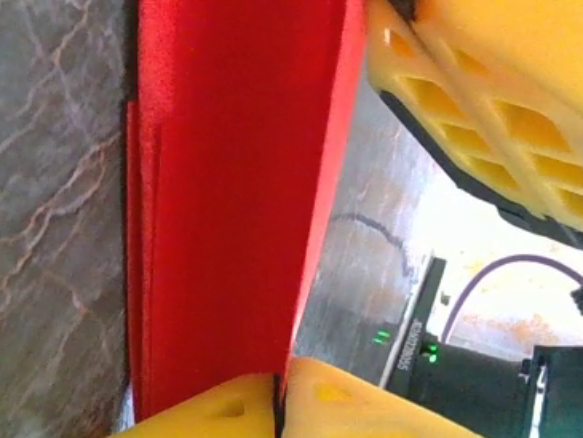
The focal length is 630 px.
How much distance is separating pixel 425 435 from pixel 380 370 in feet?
0.821

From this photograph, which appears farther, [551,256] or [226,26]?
[551,256]

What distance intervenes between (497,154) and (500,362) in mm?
319

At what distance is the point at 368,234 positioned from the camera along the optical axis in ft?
0.706

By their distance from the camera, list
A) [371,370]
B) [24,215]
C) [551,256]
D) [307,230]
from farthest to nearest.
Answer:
[551,256], [371,370], [307,230], [24,215]

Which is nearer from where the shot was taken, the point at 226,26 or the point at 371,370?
the point at 226,26

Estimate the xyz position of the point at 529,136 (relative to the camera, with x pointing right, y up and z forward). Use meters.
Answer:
(0.033, 0.011, 0.087)

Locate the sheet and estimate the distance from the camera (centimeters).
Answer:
(243, 99), 7.1 centimeters

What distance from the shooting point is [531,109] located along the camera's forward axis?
7.9 cm

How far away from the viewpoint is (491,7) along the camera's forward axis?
2.83 inches

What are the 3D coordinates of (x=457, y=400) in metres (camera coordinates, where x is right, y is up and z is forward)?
(0.095, -0.103, 0.369)

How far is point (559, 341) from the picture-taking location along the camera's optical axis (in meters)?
0.708

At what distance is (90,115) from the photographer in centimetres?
6.4

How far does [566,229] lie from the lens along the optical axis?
4.48 inches

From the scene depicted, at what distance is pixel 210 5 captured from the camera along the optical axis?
66mm

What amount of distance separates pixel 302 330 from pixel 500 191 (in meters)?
0.067

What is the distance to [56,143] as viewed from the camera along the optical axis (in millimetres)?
60

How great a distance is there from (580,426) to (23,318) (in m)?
0.338
